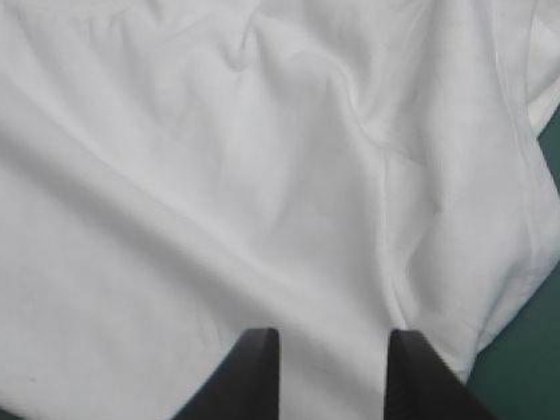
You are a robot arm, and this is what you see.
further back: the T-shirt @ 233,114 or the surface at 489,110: the T-shirt @ 233,114
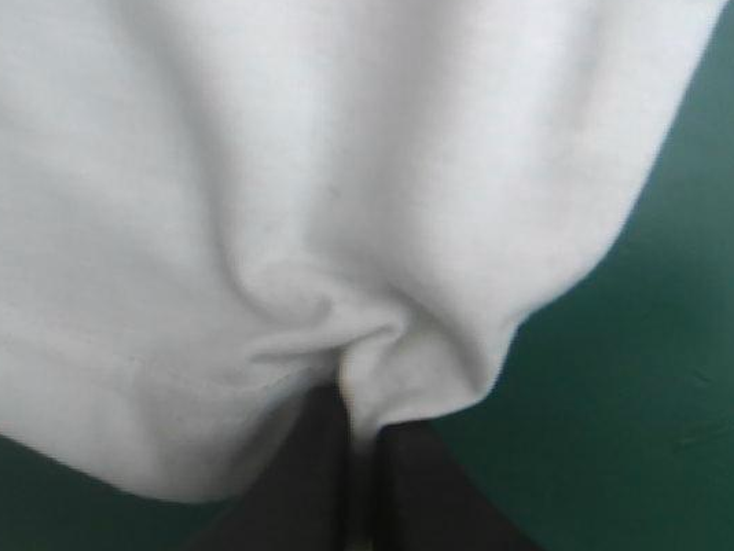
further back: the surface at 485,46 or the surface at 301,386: the surface at 301,386
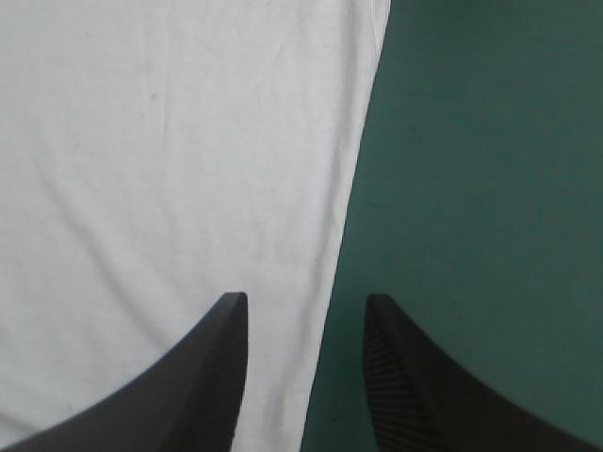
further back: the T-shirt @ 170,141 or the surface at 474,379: the T-shirt @ 170,141
